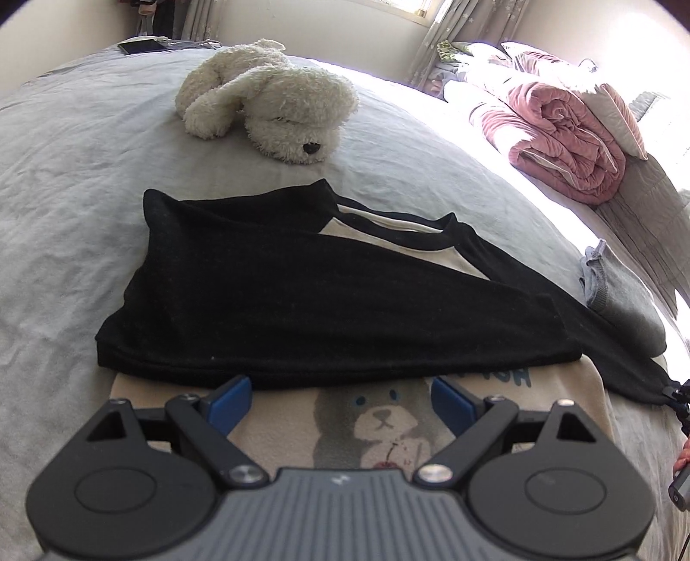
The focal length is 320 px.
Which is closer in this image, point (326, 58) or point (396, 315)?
point (396, 315)

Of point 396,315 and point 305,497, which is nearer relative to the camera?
point 305,497

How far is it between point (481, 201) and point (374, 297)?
33.1 centimetres

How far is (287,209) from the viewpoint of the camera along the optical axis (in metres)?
0.251

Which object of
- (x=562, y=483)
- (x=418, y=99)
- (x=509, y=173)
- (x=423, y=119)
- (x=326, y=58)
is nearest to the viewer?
(x=562, y=483)

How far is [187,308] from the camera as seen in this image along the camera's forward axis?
0.522ft

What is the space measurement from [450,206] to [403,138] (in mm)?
227

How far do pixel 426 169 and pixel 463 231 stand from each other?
179 mm

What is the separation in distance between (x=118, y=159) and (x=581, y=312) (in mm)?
566

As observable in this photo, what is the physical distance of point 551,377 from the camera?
0.227 metres

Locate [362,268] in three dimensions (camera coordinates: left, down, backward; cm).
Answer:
(-1.6, -2.5, -22.6)

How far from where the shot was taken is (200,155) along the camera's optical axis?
29.2cm

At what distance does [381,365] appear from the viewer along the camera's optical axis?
0.581ft

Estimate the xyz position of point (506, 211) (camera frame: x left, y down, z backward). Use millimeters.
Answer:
(-266, -148, -453)

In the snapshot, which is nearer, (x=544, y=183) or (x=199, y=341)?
(x=199, y=341)

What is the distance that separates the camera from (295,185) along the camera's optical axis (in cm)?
30.2

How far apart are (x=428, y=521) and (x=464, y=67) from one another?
1.967 m

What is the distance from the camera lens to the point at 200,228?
7.75 inches

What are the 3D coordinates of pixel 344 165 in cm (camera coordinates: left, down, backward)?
(-0.5, -16.9, -37.0)

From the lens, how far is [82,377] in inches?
4.99

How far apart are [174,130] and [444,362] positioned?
1.280ft

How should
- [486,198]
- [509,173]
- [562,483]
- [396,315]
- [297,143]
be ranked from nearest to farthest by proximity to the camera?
[562,483] → [396,315] → [297,143] → [486,198] → [509,173]

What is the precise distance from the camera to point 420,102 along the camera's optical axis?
0.927 m
